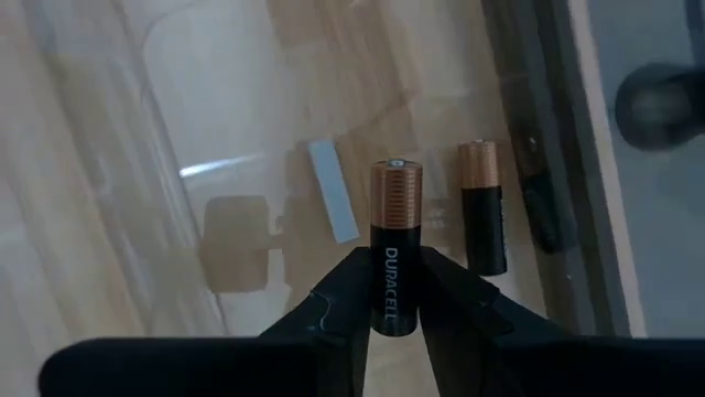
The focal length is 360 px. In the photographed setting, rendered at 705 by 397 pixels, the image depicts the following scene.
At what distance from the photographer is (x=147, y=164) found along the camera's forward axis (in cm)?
13.4

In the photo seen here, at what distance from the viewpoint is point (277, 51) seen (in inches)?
5.27

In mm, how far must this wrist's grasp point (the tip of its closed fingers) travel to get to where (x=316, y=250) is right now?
41

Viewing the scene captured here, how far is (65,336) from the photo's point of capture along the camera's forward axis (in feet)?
0.45

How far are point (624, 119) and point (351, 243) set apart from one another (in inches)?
4.45

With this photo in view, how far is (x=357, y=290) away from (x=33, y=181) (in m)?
0.13

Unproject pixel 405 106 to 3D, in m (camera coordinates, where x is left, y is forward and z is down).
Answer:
(-0.020, 0.139, -0.037)

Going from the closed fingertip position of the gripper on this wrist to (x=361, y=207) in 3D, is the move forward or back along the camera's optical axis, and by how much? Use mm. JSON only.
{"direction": "forward", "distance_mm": 32}

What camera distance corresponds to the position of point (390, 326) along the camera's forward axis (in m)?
0.09

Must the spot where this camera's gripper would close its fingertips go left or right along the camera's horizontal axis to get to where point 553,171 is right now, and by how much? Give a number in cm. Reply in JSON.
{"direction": "right", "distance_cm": 6.4}

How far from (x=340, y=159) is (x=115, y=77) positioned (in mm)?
89

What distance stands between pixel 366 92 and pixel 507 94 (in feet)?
0.18

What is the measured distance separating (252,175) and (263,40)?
0.05 meters

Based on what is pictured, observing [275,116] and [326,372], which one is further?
[275,116]

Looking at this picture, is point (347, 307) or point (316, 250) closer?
point (347, 307)

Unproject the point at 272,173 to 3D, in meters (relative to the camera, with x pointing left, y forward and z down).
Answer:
(0.032, 0.138, -0.010)

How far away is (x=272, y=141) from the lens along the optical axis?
13.7 cm

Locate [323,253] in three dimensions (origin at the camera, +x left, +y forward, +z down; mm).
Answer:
(13, 141, 21)

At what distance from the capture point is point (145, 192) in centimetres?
13.5

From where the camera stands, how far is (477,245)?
0.14 m

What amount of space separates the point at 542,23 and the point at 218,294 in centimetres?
15.8

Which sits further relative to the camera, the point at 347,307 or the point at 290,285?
the point at 290,285

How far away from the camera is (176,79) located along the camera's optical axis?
0.13 m

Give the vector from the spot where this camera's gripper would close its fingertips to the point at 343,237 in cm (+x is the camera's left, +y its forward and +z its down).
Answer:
(1.5, 3.2, -0.4)

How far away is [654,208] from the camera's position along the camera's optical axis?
0.451 ft
